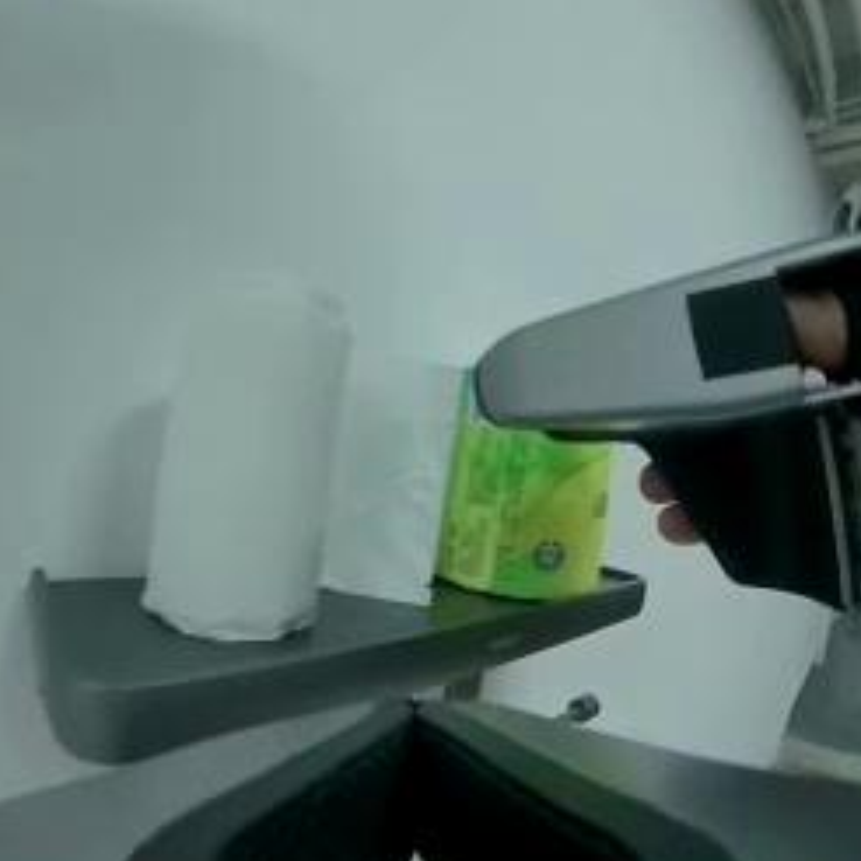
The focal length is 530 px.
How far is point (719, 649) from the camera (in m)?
0.691
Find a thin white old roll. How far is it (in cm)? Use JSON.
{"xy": [239, 540], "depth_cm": 14.3}
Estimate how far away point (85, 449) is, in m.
0.172
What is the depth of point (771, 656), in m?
0.997
